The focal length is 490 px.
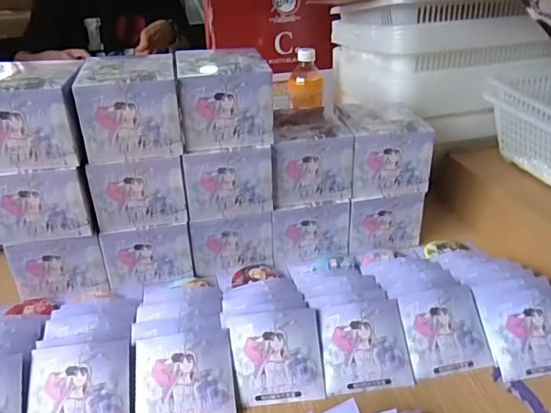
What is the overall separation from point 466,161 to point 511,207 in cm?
11.8

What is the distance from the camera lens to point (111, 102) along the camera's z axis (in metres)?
0.511

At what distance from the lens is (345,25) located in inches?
33.05

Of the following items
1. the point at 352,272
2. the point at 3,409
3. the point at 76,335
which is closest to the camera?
the point at 3,409

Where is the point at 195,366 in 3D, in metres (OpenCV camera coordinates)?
(-0.076, 0.152, 0.476)

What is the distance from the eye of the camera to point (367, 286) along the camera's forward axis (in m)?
0.573

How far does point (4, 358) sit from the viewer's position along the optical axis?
1.544 ft

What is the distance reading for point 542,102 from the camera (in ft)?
2.046

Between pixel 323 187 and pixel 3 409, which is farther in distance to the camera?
pixel 323 187

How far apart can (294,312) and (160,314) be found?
0.144 m

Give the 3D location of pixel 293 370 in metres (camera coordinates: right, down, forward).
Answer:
(0.018, 0.161, 0.492)

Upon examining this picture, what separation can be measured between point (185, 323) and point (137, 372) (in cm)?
6.4

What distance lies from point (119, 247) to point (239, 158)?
7.15 inches

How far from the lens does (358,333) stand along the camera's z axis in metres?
0.508

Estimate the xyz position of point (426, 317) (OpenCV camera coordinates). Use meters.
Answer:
(0.159, 0.116, 0.524)

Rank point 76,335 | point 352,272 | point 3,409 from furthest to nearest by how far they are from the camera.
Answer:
point 352,272, point 76,335, point 3,409

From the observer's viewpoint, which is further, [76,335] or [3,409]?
[76,335]

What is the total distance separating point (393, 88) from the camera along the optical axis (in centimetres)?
73.7

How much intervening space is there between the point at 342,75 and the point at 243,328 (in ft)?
1.697

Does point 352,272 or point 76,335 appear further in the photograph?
point 352,272

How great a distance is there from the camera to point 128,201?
57.3 centimetres

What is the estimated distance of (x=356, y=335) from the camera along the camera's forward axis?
507 mm

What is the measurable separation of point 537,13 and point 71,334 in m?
0.609
